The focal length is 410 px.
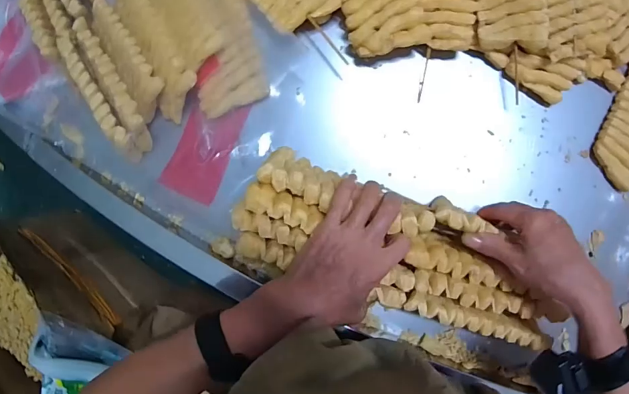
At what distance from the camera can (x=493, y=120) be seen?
16.43 inches

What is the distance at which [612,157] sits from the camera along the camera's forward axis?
0.389 m

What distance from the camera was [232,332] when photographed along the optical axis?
0.304 m

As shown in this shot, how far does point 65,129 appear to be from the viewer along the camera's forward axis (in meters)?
0.441

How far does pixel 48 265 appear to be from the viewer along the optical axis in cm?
89.3

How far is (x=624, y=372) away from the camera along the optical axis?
248 millimetres

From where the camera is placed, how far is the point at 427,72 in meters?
0.416

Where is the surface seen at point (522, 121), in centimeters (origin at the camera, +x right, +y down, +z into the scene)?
(23.2, -8.2, 41.5)

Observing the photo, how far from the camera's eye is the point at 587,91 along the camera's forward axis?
0.401 meters

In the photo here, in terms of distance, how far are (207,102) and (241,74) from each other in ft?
0.157

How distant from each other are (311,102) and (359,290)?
0.678 ft

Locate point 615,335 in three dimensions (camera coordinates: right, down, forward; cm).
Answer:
(23.8, 12.3, 25.7)

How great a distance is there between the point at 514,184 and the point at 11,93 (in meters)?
0.649

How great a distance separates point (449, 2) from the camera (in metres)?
0.372

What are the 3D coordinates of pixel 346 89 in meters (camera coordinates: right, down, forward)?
(0.033, -0.114, 0.425)

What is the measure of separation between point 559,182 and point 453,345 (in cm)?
22.4
